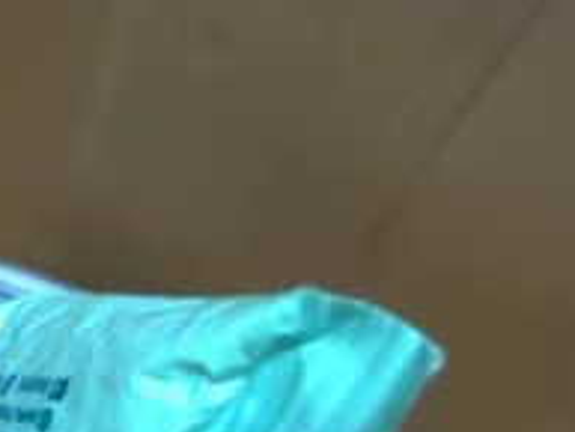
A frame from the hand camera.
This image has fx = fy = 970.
1. Depth check: which is nearer the camera, the point at (213,213) or the point at (332,335)?
Going with the point at (332,335).
2. Depth check: which is nearer the camera, the point at (195,34) or the point at (186,269)?
Going with the point at (195,34).
3. Range to the point at (269,213)?
The camera is 434 millimetres from the point at (269,213).
4. Where along the depth axis is the point at (75,99), counting from the camera?
I'd say 448 millimetres.
5. how far between the point at (269,254) and the point at (195,34)
approx 108 millimetres
6. depth from camera for the point at (269,254)
Maybe 448 millimetres.
